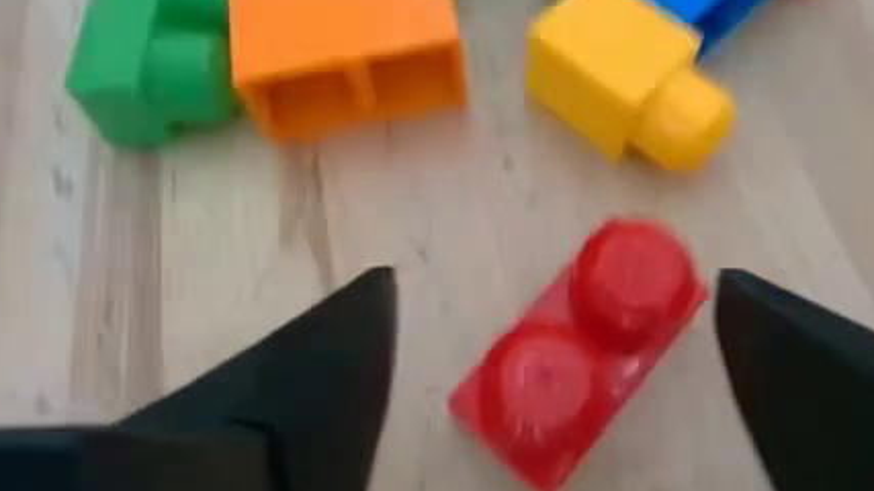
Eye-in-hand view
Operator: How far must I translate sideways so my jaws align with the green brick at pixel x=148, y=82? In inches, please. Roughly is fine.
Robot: The left/right displacement of the green brick at pixel x=148, y=82 relative to the tool tip is 4 inches to the left.
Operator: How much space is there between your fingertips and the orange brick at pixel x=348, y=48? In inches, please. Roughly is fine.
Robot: Straight-line range from the fingertips to the orange brick at pixel x=348, y=48: 4 inches.
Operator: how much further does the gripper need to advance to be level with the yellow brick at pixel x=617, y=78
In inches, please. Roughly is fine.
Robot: In the pointing direction, the distance still to close between the jaws and the yellow brick at pixel x=617, y=78 is 3 inches.
